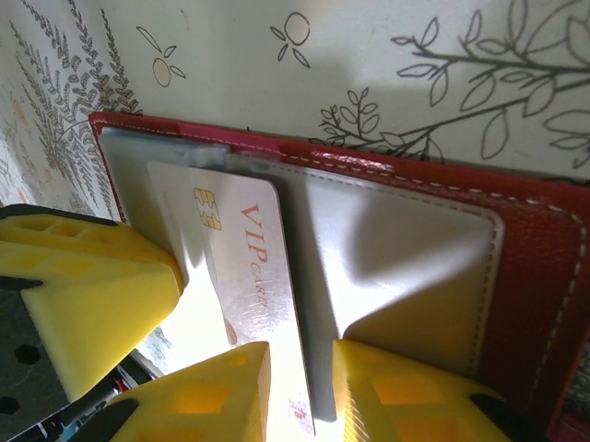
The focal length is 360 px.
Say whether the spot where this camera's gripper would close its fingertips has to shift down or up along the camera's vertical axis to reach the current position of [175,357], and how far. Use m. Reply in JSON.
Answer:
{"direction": "down", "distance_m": 0.048}

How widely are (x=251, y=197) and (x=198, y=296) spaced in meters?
0.065

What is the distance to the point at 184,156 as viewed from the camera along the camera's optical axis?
0.322 ft

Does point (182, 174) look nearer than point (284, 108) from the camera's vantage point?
No

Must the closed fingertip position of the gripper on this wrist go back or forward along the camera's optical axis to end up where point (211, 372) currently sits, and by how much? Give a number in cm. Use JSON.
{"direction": "back", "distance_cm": 2.1}

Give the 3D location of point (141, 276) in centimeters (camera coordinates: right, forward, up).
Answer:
(-4.8, 11.1, -1.7)

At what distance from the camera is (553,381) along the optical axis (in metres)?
0.061

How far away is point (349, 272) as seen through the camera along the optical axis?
8.0cm

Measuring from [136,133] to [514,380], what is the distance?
123mm

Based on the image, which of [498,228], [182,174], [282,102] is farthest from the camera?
[182,174]

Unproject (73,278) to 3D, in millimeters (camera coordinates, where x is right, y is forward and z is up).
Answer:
(-62, 99, -16)

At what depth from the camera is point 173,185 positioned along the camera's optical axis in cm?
10.6

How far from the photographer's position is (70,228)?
12.9 centimetres

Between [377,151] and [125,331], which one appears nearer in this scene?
[377,151]

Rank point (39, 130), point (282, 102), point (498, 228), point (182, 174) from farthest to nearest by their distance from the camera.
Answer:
point (39, 130), point (182, 174), point (282, 102), point (498, 228)

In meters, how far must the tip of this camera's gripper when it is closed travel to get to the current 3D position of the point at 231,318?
0.034

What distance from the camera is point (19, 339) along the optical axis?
0.093 meters

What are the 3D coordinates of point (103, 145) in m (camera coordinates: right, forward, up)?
(-0.071, 0.131, 0.028)

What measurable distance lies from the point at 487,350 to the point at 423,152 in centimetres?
3.9

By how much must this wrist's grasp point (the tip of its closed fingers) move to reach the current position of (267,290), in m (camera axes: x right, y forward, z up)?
(-0.009, 0.002, 0.017)

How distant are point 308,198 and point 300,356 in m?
0.048

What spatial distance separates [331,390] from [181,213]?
0.070 m

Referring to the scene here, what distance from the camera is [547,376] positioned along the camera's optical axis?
0.201 feet

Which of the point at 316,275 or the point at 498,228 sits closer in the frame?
the point at 498,228

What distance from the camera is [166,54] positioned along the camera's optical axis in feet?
0.315

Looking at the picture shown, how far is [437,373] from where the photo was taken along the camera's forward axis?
7.0cm
